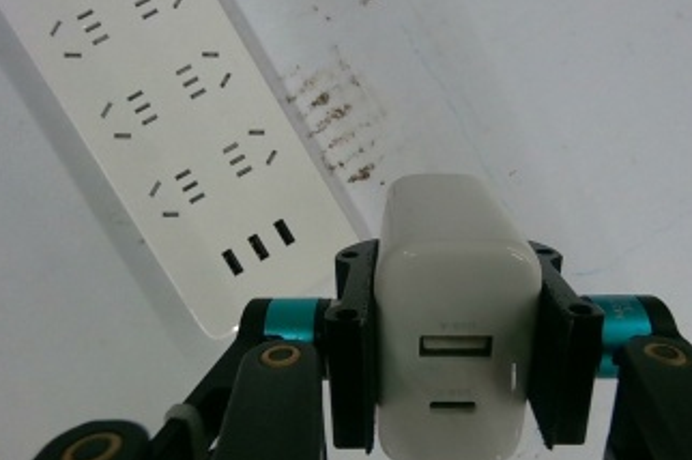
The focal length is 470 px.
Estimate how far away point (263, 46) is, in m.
0.249
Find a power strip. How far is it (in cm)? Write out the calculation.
Pixel: (155, 132)
Opposite edges: (106, 173), (263, 75)
Size in the image = √((263 − 106)² + (173 − 75)²) = 185 px
Real size ≈ 8.6 cm
Distance from the camera = focal length × real size ÷ size in the image = 470 × 8.6 ÷ 185 = 21.8 cm
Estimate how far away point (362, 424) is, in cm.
8.5
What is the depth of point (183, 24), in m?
0.217
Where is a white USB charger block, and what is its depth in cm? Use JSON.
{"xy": [454, 317], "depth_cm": 8.6}
